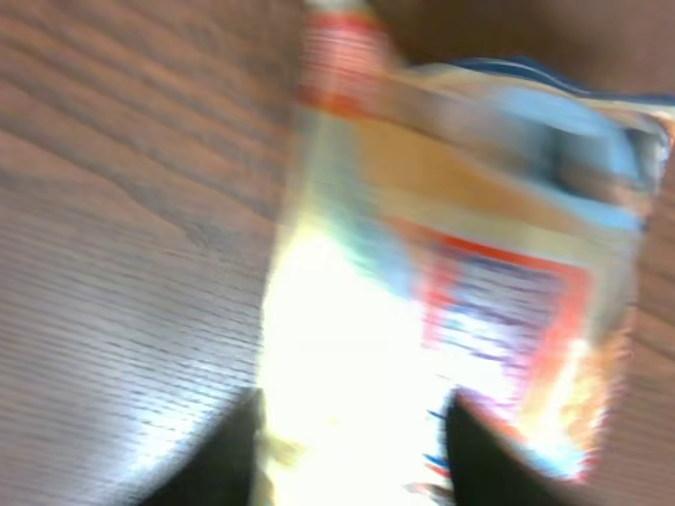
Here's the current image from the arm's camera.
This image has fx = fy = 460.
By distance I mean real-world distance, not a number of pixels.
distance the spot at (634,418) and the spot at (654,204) 10.9 cm
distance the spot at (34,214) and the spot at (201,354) 8.4 cm
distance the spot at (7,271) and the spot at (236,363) 9.5 cm
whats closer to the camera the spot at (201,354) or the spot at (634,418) the spot at (201,354)
